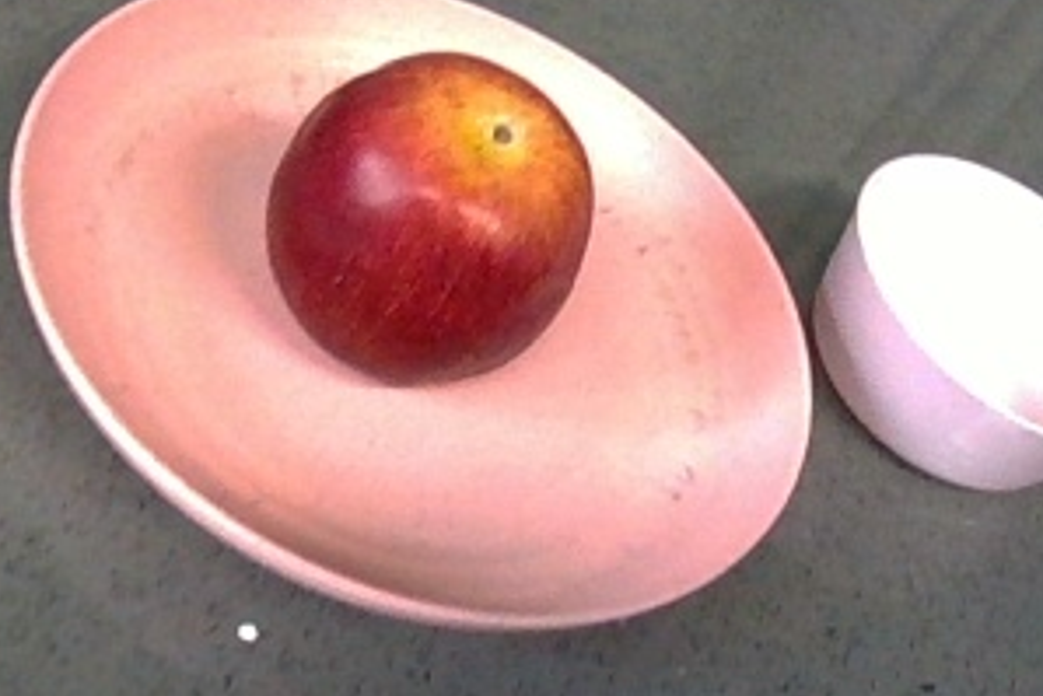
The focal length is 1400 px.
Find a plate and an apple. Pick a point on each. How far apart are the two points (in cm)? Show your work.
Plate: pixel (568, 487), depth ≈ 37.0 cm
Apple: pixel (428, 190), depth ≈ 31.9 cm
Gap in the image plane ≈ 7.6 cm
Depth gap = 37.0 - 31.9 = 5.1 cm
Distance = √(gap in the image plane² + depth gap²) = √(7.6² + 5.1²) = 9.2 cm
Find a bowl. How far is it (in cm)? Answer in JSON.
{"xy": [988, 341], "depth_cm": 48.0}
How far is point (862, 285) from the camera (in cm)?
41.2
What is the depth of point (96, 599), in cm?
30.2
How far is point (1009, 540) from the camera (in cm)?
42.8
